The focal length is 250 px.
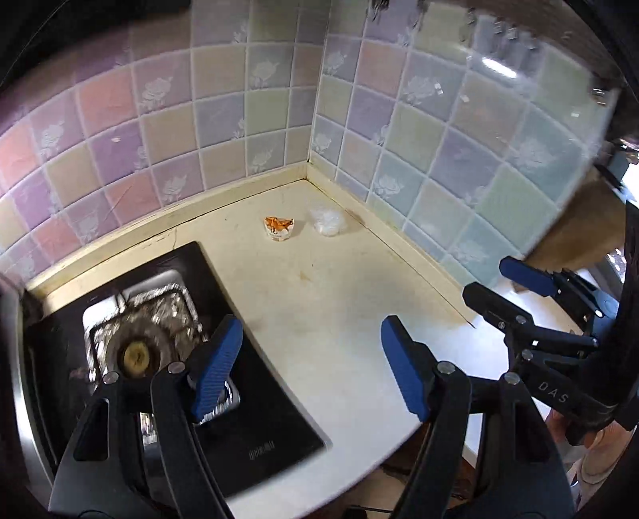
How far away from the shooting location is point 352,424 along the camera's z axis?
28.9 cm

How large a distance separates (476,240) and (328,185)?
0.36 meters

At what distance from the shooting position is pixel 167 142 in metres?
0.36

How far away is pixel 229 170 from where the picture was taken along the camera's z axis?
0.50 m

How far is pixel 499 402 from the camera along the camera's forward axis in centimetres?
5.5

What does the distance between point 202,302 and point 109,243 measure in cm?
26.2

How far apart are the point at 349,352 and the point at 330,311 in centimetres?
7.8

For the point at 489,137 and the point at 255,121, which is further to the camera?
the point at 255,121

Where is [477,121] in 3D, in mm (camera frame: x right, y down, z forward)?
(242, -194, 266)

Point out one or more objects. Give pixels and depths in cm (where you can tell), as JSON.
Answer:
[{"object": "foil-lined burner", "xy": [140, 343], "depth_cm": 27.7}, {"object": "orange-and-white crumpled wrapper", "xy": [278, 228], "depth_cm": 47.7}, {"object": "clear crumpled plastic bag", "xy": [328, 220]}, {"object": "black gas hob", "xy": [256, 431], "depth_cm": 26.2}, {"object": "cream countertop", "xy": [328, 304], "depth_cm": 41.3}]

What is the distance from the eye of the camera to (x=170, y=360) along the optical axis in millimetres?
272

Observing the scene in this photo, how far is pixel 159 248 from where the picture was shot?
43.8 cm

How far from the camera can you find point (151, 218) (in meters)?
0.43

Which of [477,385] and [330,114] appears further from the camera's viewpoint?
[330,114]

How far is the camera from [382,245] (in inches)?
20.24

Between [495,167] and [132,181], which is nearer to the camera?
[495,167]

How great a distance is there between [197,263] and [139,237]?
0.17m

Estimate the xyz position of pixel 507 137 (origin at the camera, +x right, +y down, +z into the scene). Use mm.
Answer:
(274, -163, 241)
